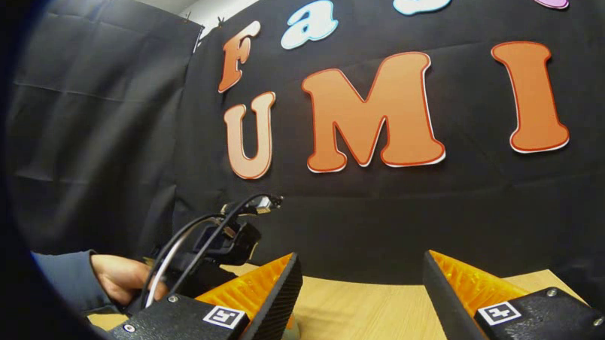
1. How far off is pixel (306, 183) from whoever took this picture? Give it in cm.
65.9 centimeters, roughly.
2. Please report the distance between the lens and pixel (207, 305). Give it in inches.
Maybe 3.2 inches.
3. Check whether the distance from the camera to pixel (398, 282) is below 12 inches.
No.
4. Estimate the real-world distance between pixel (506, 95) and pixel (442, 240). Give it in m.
Straight line: 0.387 meters.
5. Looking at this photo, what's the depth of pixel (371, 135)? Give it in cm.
Pixel (371, 135) sits about 52.7 centimeters away.
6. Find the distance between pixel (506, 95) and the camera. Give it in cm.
It's roughly 33.4 centimeters from the lens.
